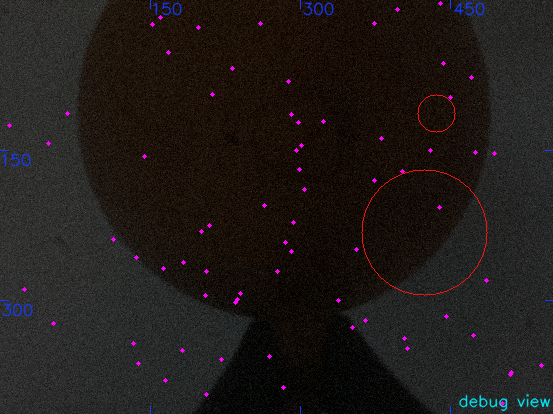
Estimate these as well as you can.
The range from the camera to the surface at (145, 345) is 22.3 centimeters.
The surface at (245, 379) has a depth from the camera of 8.9 centimeters.
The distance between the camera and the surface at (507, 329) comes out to 23.6 centimeters.
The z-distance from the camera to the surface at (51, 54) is 20.7 centimeters.
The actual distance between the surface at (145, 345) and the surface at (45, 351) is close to 4.0 centimeters.
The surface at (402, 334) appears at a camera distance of 23.3 centimeters.
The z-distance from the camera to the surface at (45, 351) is 21.9 centimeters.
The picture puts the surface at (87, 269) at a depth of 21.7 centimeters.
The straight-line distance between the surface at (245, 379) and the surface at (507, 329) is 18.4 centimeters.
